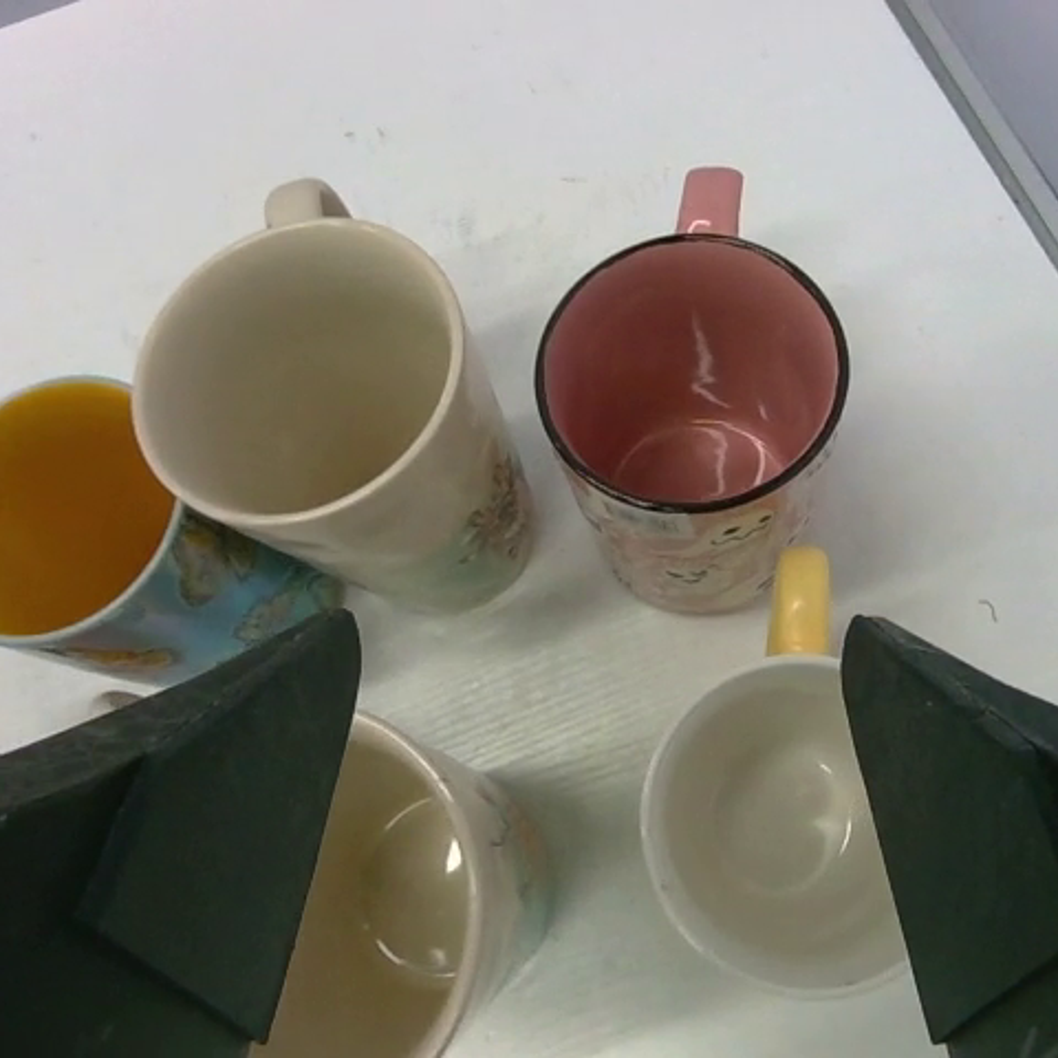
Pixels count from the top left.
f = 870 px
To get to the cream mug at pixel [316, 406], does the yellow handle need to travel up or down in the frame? up
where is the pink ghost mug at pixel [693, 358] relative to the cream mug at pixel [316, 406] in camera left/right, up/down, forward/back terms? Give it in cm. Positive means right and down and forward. (+12.9, -1.7, +0.5)
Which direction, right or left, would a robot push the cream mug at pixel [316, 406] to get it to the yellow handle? right
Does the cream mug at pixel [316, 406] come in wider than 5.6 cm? Yes
